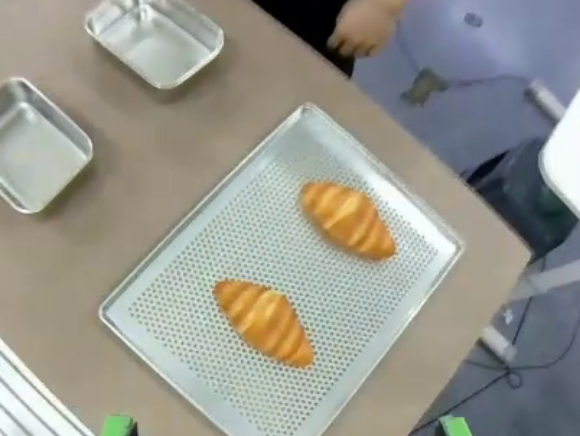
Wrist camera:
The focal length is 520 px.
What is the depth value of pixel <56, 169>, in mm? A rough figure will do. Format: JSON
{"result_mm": 648}
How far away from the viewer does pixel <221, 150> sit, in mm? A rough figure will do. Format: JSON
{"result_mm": 700}
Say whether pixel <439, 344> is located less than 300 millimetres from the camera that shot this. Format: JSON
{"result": false}
